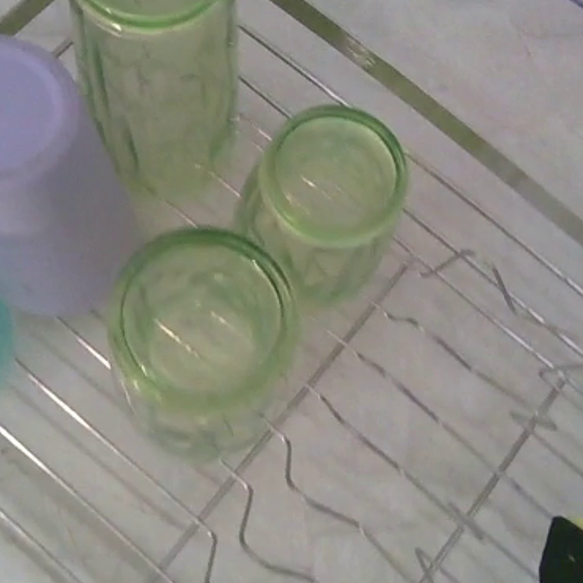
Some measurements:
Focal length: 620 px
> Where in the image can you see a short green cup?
column 204, row 325
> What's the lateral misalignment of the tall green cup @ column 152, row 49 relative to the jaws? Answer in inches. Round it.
left: 1
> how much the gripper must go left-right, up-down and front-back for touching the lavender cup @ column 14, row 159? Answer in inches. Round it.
left: 3; up: 1; forward: 6
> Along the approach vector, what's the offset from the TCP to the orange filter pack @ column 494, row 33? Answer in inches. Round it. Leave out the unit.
not in view
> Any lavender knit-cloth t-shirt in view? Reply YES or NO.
NO
